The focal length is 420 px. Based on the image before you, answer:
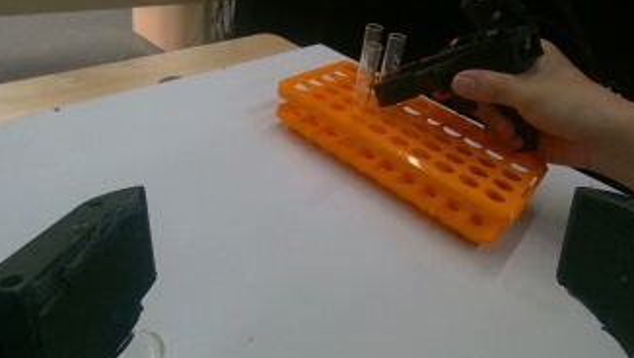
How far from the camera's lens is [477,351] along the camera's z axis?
0.269m

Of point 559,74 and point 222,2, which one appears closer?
point 559,74

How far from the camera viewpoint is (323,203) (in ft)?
1.171

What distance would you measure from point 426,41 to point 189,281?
3.511ft

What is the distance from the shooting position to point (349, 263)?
308 millimetres

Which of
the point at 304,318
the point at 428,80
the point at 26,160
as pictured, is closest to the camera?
the point at 304,318

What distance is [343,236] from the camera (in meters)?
0.329

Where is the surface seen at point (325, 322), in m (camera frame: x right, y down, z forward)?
(0.005, 0.090, 0.263)

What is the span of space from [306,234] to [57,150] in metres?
0.212

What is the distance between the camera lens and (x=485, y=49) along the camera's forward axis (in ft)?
1.105

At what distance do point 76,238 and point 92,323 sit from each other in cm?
1.5

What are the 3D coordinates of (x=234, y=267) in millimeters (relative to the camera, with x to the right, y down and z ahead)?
(-56, 60, 282)

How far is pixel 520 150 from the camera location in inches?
15.35

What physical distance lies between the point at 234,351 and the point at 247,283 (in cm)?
4.9

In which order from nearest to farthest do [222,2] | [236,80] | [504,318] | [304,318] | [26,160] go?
[304,318] → [504,318] → [26,160] → [236,80] → [222,2]

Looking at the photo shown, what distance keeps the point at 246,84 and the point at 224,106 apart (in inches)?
2.49

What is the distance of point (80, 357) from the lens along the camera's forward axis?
0.066 meters

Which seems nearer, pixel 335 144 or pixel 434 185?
pixel 434 185

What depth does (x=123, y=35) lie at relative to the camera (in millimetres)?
2127

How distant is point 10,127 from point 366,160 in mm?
304

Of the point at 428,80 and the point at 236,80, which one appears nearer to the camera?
the point at 428,80

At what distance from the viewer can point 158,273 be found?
0.265m

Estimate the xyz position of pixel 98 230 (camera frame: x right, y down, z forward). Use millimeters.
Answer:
(-38, 9, 72)
